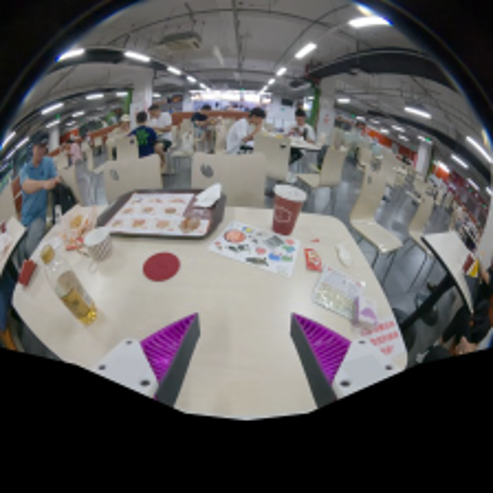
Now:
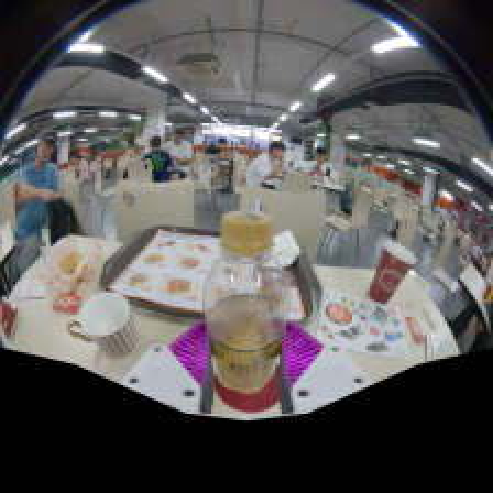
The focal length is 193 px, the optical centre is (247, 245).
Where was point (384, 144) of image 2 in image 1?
[376, 109]
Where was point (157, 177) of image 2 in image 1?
[142, 151]
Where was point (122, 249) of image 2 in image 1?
[108, 208]
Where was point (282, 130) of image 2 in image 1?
[272, 93]
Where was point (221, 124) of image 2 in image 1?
[209, 90]
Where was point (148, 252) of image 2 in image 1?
[125, 207]
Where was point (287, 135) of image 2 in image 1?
[277, 97]
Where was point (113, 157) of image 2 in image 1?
[102, 134]
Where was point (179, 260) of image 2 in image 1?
[142, 209]
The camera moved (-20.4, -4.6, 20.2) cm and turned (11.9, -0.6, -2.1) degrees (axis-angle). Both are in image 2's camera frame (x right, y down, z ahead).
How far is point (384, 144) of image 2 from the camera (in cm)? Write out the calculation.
Match in image 1: (376, 109)
Lens distortion: too large to triangulate
Depth by eye ~ 536.1 cm
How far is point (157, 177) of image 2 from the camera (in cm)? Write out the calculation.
Match in image 1: (142, 151)
Lens distortion: too large to triangulate
Depth by eye ~ 195.1 cm
